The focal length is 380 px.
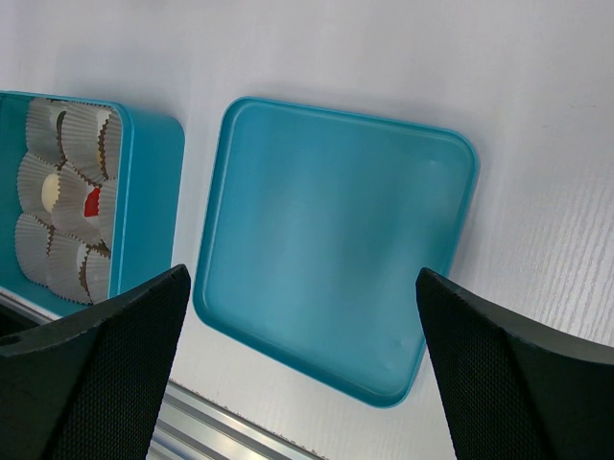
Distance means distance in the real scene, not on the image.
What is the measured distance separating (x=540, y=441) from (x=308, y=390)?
23.1 cm

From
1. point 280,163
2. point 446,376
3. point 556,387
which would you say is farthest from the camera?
point 280,163

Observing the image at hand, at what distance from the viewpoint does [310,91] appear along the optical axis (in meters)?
0.27

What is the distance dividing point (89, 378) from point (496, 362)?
9.2cm

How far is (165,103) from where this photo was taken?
12.77 inches

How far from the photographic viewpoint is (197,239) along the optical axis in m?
0.32

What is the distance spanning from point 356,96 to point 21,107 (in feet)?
1.07

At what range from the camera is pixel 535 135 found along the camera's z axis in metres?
0.21

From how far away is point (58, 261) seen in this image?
353 millimetres

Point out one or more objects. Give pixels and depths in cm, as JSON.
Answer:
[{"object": "teal lid", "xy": [336, 240], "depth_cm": 26.5}]

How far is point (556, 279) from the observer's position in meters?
0.21

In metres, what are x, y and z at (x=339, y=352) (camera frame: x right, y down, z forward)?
(0.022, 0.088, 0.270)

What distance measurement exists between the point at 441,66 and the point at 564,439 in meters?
0.21

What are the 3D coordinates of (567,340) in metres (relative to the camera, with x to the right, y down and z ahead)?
(0.055, 0.023, 0.078)

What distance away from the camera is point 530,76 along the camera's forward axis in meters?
0.21

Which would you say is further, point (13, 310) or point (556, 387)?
point (13, 310)

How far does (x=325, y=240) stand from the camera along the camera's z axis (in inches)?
10.56

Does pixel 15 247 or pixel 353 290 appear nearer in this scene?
pixel 353 290
